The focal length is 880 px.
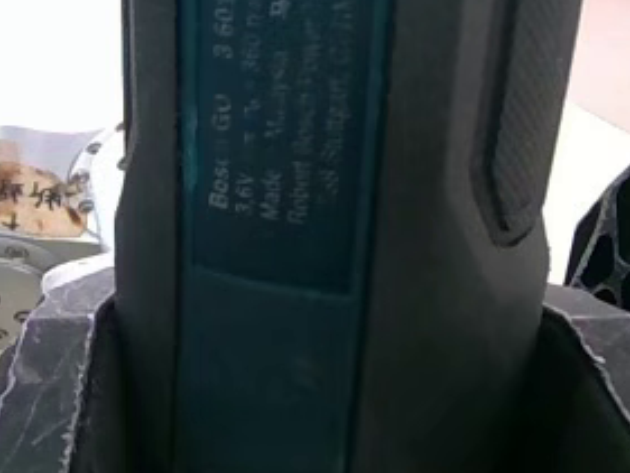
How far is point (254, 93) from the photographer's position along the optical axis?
0.201ft

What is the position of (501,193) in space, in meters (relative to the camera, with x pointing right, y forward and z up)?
(0.013, 0.065, 0.003)

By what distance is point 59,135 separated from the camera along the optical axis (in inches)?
9.81

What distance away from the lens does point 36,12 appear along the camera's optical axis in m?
0.615

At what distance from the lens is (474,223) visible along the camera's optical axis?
0.065m

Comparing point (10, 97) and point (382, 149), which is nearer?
point (382, 149)

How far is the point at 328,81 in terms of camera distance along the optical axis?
60mm

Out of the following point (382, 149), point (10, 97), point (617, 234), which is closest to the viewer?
point (382, 149)

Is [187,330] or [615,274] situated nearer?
[187,330]

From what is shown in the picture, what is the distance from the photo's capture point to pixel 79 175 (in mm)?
242

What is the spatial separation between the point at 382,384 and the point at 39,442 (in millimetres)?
26

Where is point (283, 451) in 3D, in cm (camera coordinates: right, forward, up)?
(-0.3, 7.2, -1.7)

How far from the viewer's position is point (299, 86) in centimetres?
6.1

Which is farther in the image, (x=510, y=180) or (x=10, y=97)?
(x=10, y=97)

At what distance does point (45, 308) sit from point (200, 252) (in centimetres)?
1.9

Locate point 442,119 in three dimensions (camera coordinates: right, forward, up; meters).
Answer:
(0.009, 0.061, 0.008)

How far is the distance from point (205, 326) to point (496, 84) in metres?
0.028

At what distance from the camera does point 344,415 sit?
2.73 inches

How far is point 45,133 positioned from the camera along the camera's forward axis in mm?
249

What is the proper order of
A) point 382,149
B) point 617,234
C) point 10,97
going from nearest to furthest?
point 382,149 → point 617,234 → point 10,97
